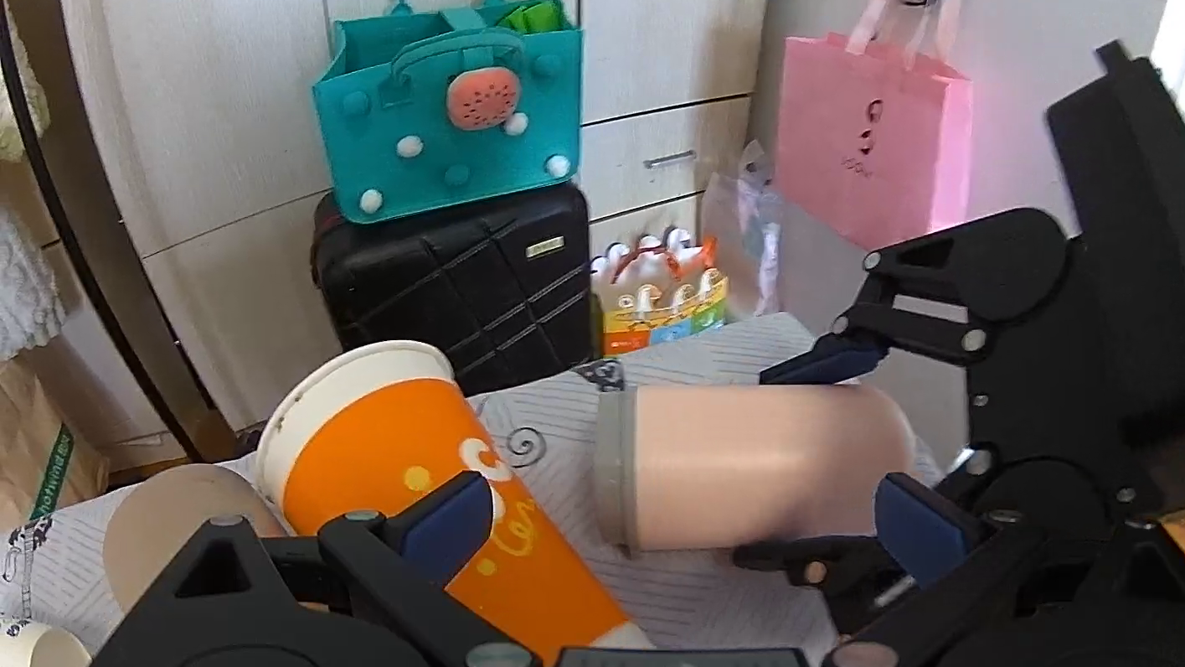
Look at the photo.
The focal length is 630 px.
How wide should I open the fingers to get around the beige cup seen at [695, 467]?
55mm.
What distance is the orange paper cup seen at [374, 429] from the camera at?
181mm.
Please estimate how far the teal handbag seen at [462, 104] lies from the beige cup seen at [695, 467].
513mm.
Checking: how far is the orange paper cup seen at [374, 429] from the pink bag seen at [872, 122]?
731mm.
